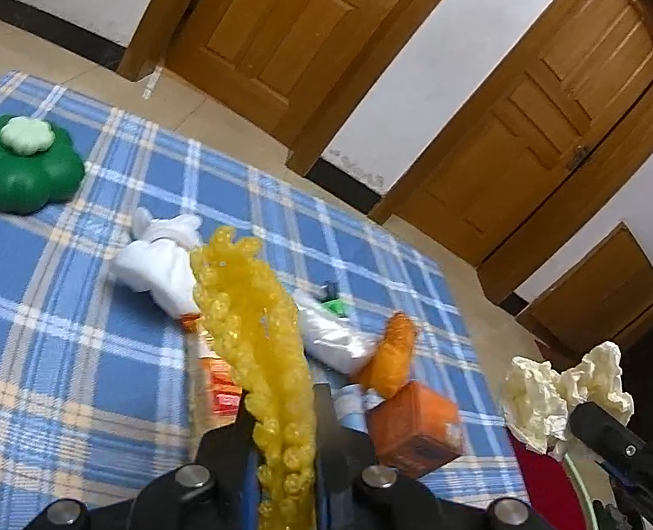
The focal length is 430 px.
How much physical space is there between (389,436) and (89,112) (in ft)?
1.23

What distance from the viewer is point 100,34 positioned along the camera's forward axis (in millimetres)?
1484

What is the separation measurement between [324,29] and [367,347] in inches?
71.75

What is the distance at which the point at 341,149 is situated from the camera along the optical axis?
6.042 feet

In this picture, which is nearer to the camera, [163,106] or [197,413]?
[197,413]

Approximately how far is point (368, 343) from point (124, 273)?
0.17m

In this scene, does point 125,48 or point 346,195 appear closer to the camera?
point 125,48

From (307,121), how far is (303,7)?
55.4 centimetres

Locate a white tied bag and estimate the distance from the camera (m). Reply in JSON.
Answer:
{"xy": [159, 270], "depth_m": 0.219}

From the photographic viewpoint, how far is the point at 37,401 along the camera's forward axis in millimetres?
161

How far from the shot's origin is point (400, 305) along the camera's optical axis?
431 mm

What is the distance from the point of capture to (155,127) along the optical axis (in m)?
0.39

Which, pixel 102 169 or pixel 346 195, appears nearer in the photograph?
pixel 102 169

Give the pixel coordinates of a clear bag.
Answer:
[333, 336]

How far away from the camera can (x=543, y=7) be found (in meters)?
1.39

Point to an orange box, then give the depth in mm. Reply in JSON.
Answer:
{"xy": [413, 430], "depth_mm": 238}

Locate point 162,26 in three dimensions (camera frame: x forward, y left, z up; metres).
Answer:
(1.537, 0.685, 1.046)

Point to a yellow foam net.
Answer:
(260, 354)

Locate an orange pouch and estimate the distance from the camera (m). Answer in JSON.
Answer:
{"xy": [392, 354], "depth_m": 0.265}

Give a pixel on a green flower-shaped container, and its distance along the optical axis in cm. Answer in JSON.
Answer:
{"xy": [21, 163], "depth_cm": 21.4}

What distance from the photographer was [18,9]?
52.20 inches

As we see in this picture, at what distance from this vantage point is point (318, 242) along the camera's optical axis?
1.375ft

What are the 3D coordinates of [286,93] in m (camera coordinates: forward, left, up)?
(1.915, 0.177, 0.821)
